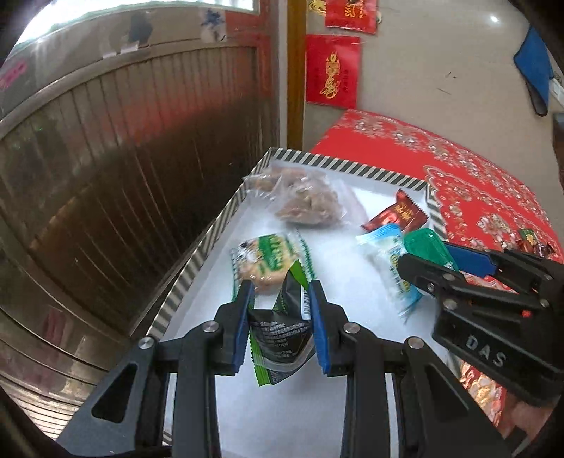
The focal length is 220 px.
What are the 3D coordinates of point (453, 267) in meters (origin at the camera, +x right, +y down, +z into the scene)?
(0.129, 0.026, 0.122)

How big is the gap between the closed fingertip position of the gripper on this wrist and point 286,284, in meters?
0.02

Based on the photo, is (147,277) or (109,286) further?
(147,277)

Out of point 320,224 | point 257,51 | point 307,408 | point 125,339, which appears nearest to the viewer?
point 307,408

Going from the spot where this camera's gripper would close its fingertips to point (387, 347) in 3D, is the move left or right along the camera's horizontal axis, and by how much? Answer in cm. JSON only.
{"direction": "right", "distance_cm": 4.2}

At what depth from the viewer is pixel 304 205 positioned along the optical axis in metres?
0.21

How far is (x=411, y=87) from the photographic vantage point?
464 mm

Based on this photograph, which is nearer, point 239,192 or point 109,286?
point 239,192

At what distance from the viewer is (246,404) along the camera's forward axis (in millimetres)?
115

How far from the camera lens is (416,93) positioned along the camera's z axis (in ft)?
1.54

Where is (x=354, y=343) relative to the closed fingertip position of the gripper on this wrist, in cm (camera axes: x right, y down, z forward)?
(2.8, 0.6, -6.1)

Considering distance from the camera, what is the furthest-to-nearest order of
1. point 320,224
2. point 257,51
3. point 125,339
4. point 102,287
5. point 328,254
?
point 257,51, point 125,339, point 102,287, point 320,224, point 328,254

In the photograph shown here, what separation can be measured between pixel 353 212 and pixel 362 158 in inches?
6.64

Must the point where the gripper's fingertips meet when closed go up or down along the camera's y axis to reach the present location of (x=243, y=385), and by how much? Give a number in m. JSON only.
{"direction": "down", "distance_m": 0.075}

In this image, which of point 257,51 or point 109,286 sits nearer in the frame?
point 109,286

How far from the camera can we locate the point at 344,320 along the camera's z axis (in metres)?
0.08

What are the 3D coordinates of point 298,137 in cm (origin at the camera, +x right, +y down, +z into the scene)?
(7.0, -34.5, 72.9)

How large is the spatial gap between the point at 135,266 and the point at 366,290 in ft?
1.21

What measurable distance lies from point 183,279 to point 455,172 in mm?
531

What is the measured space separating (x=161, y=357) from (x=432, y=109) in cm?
79.9

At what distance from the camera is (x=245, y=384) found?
126 mm

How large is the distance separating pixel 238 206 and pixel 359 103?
614 millimetres

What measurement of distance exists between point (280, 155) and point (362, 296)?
0.675 feet

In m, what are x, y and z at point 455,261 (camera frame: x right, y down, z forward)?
(0.137, 0.023, 0.126)

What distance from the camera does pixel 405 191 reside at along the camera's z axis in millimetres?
253

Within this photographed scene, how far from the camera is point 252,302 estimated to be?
10.7cm

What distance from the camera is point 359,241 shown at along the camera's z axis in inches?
7.49
